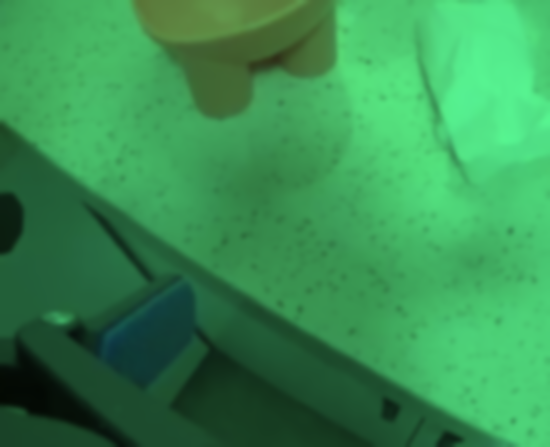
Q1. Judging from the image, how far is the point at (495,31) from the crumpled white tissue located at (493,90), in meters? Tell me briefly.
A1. Best guess: 0.045 metres.

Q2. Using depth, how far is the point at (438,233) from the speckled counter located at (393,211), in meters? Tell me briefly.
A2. Close to 0.027 metres.

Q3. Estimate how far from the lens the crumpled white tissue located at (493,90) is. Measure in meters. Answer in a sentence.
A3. It's roughly 0.331 metres from the lens.

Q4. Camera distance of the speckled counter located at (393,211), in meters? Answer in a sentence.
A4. That's 0.321 metres.

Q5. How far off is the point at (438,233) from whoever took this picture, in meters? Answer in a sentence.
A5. The point at (438,233) sits about 0.311 metres away.

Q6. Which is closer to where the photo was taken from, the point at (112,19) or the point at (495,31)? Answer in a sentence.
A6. The point at (495,31) sits closer.

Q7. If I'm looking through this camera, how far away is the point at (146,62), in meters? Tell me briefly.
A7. 0.395 metres or so.

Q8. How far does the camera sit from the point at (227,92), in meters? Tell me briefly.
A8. Depth: 0.343 metres.

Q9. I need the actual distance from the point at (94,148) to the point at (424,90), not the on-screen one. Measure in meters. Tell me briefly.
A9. About 0.203 metres.

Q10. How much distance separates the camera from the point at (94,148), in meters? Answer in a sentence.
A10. It's 0.368 metres away.

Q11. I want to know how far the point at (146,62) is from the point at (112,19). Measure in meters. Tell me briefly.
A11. Approximately 0.056 metres.

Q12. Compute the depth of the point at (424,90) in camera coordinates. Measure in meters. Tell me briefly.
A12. Roughly 0.353 metres.

